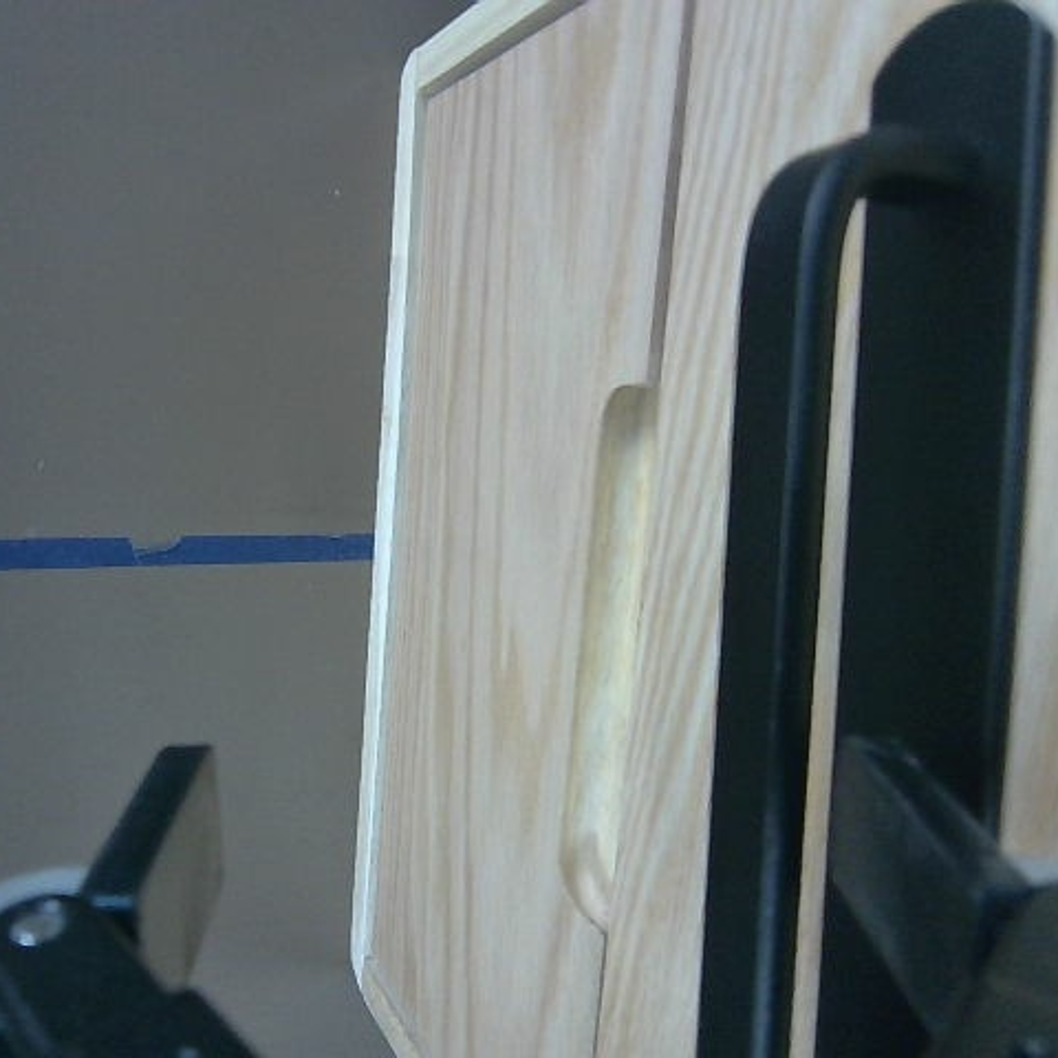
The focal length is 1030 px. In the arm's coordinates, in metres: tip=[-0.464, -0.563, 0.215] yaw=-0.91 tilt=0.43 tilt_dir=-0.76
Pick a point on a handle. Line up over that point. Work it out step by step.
Handle: pixel (765, 618)
Where the gripper would land: (237, 558)
Error right in the image ≈ 0.025 m
Error up in the image ≈ 0.027 m (as if seen from straight overhead; perspective puts the point's pixel below the landing spot)
Image right, in the arm's axes = (cos(yaw), sin(yaw)) = (cos(-0.91), sin(-0.91)) = (0.614, -0.790)
Image up, in the arm's axes = (-sin(yaw), cos(yaw)) = (0.790, 0.614)
Move = error right × image right + error up × image up = 0.025 × (0.614, -0.790) + 0.027 × (0.790, 0.614) = (0.037, -0.003) m
Target = tip + move = (-0.464, -0.563) + (0.037, -0.003) = (-0.427, -0.566) m
Length of the move = √(0.037² + (-0.003)²) = 0.037 m
Lined up before moving (within 0.02 m)? 0.037 ≥ 0.02, so no
